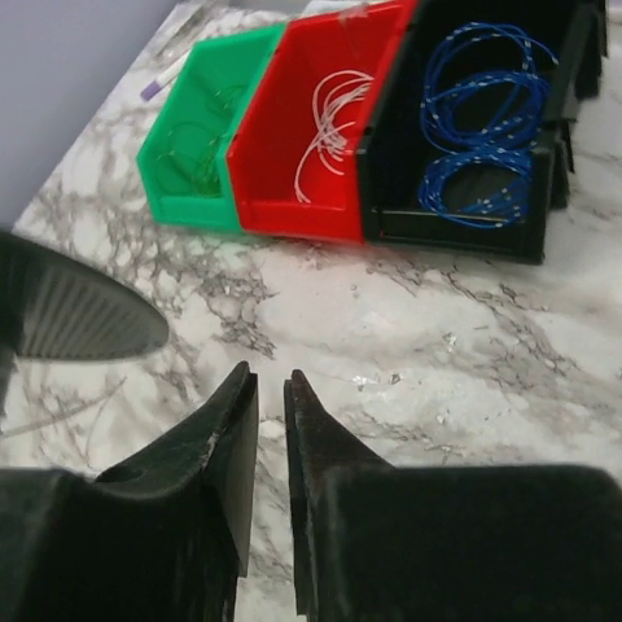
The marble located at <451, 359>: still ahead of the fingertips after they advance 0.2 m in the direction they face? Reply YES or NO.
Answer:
NO
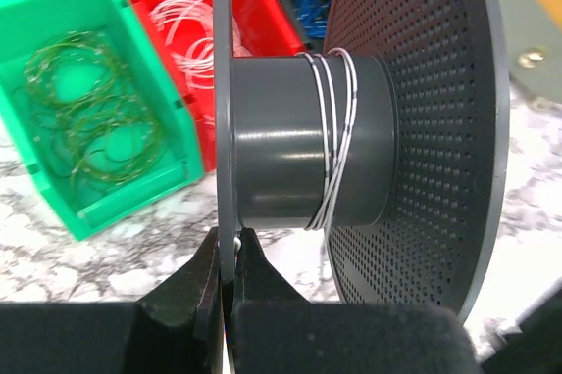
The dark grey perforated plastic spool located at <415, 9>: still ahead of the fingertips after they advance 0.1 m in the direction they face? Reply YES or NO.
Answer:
NO
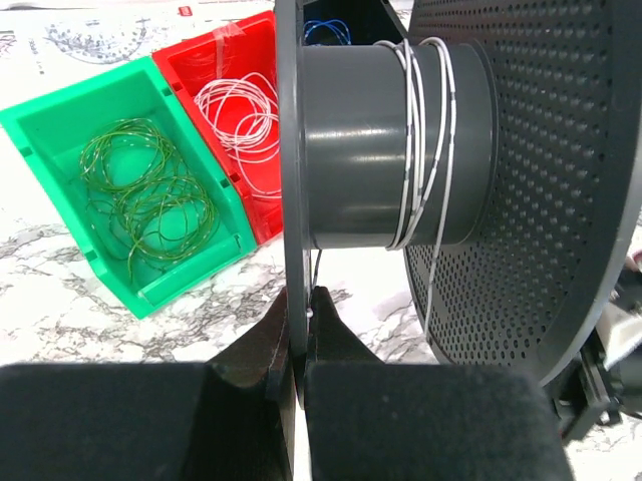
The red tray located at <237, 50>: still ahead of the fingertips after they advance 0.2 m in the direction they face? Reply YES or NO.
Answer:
YES
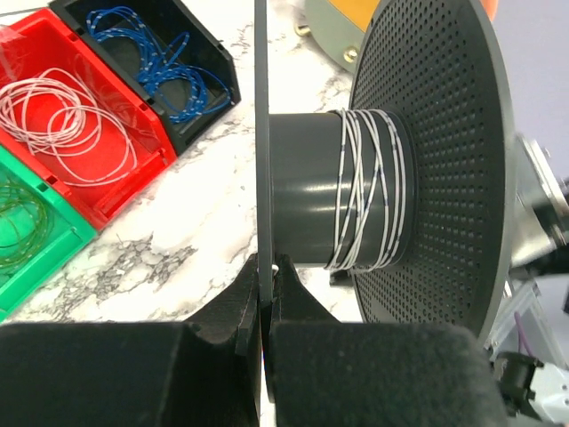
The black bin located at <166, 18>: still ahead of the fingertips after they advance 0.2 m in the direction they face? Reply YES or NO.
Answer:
YES
